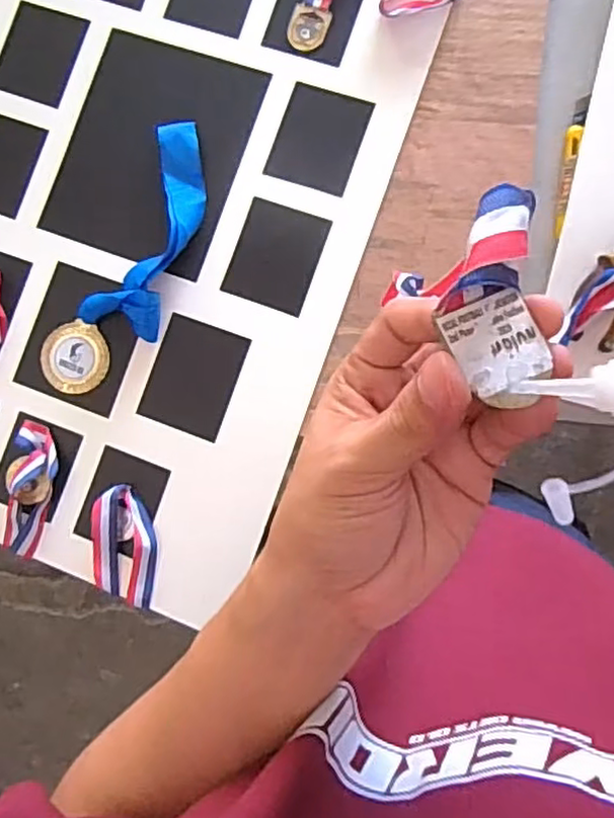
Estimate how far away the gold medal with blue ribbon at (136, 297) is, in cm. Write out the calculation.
Edges: (194, 125), (55, 392)
Physical size ~ 31.1 cm
Size in the image = sqrt((194 - 55)**2 + (392 - 125)**2) = 301 px
Focal length ~ 670 px
Depth = focal length * physical size / size in the image = 670 * 31.1 / 301 = 69.2 cm
